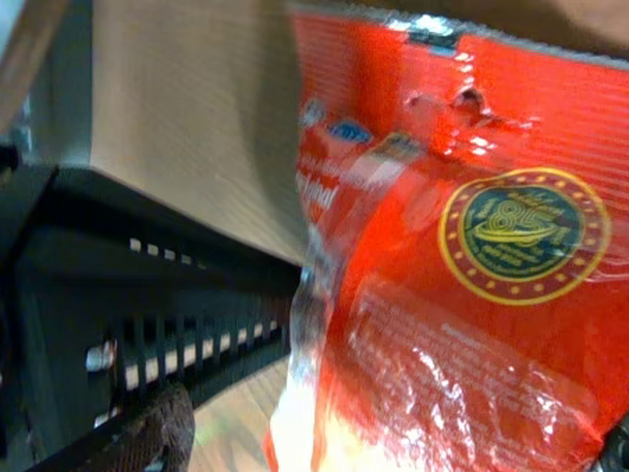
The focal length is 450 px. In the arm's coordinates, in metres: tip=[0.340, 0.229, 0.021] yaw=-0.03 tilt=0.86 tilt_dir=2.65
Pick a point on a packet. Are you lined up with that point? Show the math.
Packet: at (558, 195)
Spot straight below the gripper: (380, 414)
Error right in the image ≈ 0.026 m
Error up in the image ≈ 0.046 m
Image right, in the arm's axes = (cos(yaw), sin(yaw)) = (cos(-0.03), sin(-0.03)) = (1.000, -0.030)
Image up, in the arm's axes = (-sin(yaw), cos(yaw)) = (0.030, 1.000)
Move = error right × image right + error up × image up = 0.026 × (1.000, -0.030) + 0.046 × (0.030, 1.000) = (0.027, 0.045) m
Target = tip + move = (0.340, 0.229) + (0.027, 0.045) = (0.367, 0.274) m
Distance to move = √(0.027² + 0.045²) = 0.052 m
Lined up (within 0.02 m)? 0.052 ≥ 0.02, so no
